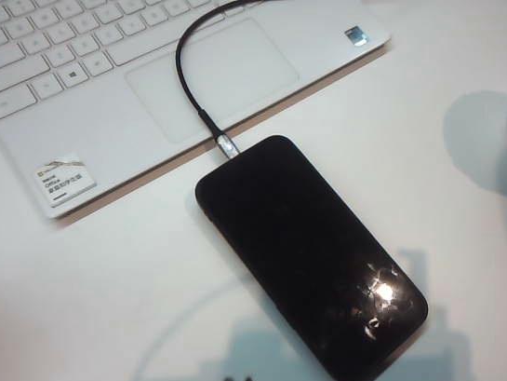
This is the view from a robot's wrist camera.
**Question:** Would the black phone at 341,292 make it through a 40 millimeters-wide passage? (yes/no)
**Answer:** No

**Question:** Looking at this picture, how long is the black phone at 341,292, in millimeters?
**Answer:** 163 millimeters

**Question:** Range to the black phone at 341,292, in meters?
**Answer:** 0.270 meters

